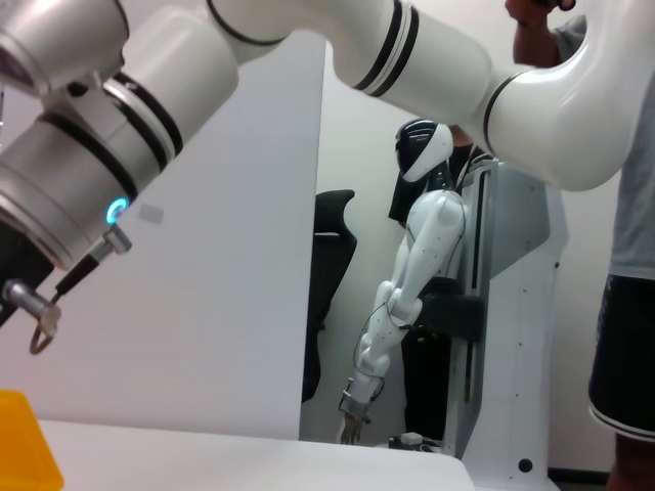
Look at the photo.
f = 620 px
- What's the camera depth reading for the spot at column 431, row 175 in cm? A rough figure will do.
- Seen from the camera, the spot at column 431, row 175 lies at a depth of 208 centimeters.
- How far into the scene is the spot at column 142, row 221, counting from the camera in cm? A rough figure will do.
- Along the camera's viewing axis, the spot at column 142, row 221 is 79 centimeters out.
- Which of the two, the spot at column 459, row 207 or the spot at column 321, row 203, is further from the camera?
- Of the pair the spot at column 459, row 207 and the spot at column 321, row 203, the one farther out is the spot at column 321, row 203.
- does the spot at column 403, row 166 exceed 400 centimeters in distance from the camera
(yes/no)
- No.
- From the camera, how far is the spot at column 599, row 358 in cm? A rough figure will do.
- The photo places the spot at column 599, row 358 at a depth of 123 centimeters.
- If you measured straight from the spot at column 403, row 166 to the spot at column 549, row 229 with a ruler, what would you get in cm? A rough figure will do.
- Taking depth into account, the spot at column 403, row 166 and the spot at column 549, row 229 are 50 centimeters apart.
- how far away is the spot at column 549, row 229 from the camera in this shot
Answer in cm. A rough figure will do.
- From the viewpoint of this photo, the spot at column 549, row 229 is 194 centimeters away.
